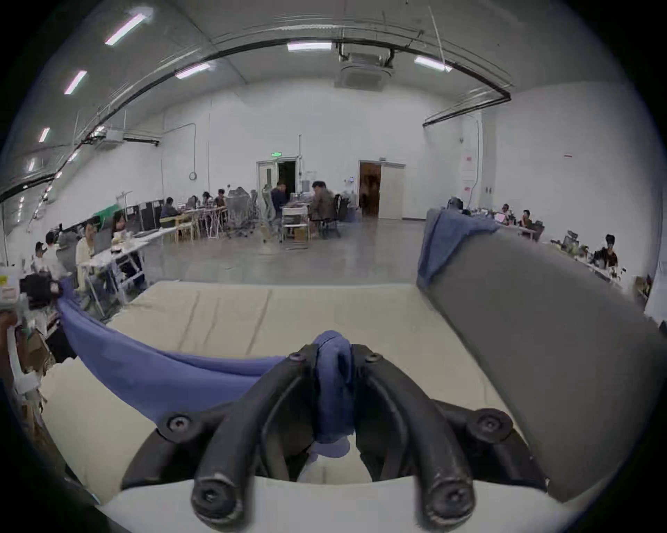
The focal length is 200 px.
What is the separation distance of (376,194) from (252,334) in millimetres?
6828

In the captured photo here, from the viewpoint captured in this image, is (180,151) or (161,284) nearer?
(161,284)

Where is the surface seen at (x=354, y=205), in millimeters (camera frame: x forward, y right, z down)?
(6366, 712, -2050)

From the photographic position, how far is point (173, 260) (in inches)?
120.11

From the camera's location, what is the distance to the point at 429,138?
5808 mm

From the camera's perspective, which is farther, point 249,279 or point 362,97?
point 362,97

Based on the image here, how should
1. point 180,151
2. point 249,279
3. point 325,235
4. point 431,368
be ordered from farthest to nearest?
point 180,151, point 325,235, point 249,279, point 431,368

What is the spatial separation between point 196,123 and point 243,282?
749.6 centimetres

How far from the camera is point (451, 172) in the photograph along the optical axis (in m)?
6.28

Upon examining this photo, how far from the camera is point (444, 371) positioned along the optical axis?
0.60 m

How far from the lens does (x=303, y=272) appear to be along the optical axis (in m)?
2.71

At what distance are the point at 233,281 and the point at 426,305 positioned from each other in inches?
91.02

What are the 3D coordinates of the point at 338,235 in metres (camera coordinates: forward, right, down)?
(4.527, 0.108, -0.722)

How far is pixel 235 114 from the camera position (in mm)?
5125

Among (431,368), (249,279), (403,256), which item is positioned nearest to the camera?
(431,368)

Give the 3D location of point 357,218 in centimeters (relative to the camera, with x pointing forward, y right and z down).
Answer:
(606.9, 76.0, -152.9)

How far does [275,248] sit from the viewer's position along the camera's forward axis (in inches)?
142.25

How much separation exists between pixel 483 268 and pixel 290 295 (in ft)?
3.23

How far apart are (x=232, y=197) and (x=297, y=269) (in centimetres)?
258.7

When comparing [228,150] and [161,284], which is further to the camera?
[228,150]

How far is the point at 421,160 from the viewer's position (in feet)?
20.20

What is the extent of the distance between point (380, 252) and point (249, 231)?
321.1 cm

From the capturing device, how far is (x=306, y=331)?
0.84 metres
